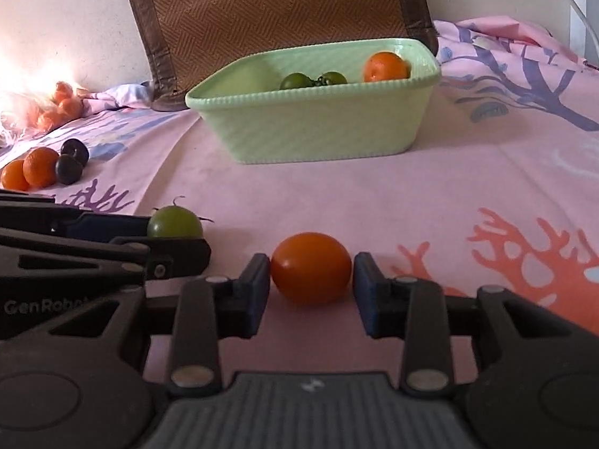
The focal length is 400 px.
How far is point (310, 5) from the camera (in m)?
0.47
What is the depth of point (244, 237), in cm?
19.9
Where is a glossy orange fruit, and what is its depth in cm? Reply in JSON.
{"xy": [311, 267], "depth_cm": 13.1}
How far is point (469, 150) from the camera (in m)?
0.24
